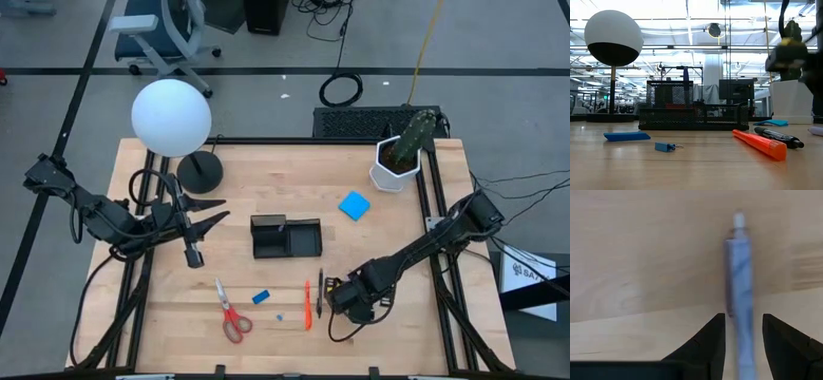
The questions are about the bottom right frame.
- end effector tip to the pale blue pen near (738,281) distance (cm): 2.2
